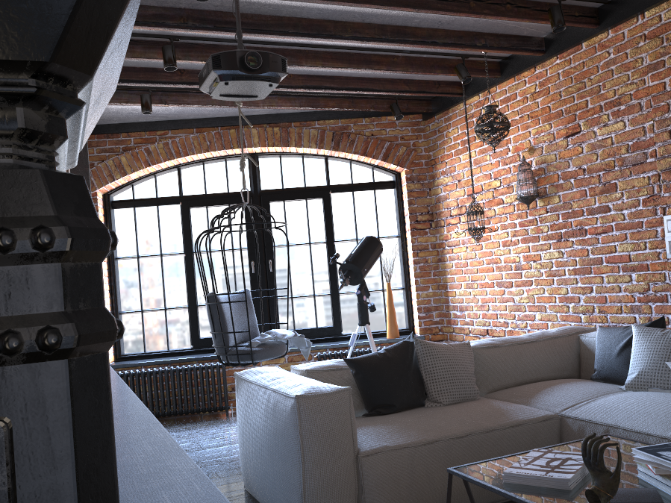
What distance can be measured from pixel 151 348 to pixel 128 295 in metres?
3.72

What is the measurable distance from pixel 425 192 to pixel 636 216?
8.04 ft

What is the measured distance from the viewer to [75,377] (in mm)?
223

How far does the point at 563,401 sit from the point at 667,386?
500 mm

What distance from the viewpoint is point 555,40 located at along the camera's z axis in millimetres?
4678

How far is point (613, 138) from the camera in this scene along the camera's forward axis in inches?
170

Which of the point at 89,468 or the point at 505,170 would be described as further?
the point at 505,170

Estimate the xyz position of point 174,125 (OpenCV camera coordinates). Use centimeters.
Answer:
(-150, -118, 616)

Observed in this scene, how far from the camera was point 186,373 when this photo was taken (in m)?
6.09

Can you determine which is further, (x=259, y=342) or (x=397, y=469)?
(x=259, y=342)

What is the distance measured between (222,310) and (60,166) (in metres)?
4.46

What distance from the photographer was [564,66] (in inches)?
184

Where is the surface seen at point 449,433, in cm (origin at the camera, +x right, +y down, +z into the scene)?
(53, 84, 305)

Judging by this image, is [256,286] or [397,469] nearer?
[397,469]

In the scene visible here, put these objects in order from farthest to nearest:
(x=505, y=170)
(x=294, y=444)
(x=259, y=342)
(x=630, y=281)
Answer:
(x=505, y=170) > (x=259, y=342) > (x=630, y=281) > (x=294, y=444)

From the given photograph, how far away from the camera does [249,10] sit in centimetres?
388

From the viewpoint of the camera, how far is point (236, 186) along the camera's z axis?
4396 cm

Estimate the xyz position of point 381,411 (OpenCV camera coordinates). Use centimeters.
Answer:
(24, 83, 344)

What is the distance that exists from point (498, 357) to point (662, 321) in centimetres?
92

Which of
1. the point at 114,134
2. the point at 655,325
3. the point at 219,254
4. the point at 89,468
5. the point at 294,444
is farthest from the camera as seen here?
the point at 219,254

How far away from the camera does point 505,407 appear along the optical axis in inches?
134

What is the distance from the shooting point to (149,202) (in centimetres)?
640

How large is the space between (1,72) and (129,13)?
6 cm
